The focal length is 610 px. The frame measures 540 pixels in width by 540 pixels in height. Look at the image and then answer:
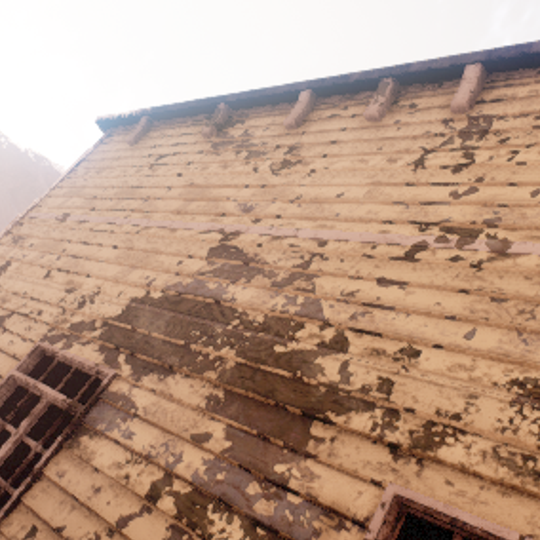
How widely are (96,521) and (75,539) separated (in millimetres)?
153

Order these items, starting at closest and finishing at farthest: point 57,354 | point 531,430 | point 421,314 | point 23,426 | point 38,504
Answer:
point 531,430, point 421,314, point 38,504, point 23,426, point 57,354

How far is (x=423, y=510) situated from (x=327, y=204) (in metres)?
2.77

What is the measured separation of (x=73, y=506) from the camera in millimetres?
4349

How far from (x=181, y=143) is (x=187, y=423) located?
181 inches

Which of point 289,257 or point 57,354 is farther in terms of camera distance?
point 57,354

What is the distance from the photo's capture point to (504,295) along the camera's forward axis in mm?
3745

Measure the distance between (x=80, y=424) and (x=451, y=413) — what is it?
2.88 metres

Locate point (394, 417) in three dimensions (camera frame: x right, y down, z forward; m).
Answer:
(0.68, 0.78, 3.58)

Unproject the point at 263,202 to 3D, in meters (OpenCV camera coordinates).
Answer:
(-0.07, -0.69, 5.89)

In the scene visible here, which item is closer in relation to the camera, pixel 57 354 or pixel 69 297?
pixel 57 354

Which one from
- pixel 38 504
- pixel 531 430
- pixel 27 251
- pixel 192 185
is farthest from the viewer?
pixel 27 251

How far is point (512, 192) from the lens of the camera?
169 inches

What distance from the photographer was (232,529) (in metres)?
3.61

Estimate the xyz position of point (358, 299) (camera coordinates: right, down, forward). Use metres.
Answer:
(0.61, 0.17, 4.32)

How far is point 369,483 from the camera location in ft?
11.2

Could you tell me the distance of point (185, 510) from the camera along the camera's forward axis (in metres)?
3.85

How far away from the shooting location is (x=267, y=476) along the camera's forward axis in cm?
372

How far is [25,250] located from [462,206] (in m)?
5.88

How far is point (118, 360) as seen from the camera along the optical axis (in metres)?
5.25

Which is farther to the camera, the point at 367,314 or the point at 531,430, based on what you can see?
the point at 367,314

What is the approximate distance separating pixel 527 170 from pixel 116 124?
23.5ft

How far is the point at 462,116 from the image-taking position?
5198 millimetres
